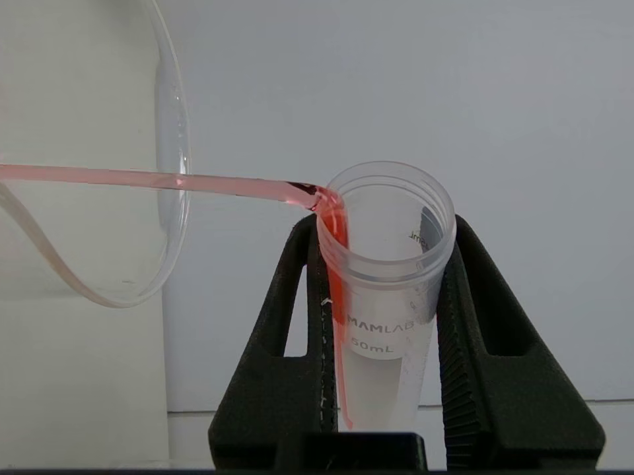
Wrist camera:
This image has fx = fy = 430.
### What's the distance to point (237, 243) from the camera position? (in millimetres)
372 mm

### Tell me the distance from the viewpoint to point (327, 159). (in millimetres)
363 mm

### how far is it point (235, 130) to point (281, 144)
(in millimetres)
40 mm

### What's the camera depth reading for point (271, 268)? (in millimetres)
370 mm

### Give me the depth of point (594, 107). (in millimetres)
343 mm

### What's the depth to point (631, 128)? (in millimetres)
342 mm

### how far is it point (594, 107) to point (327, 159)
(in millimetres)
226 mm

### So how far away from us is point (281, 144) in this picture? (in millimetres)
366 mm

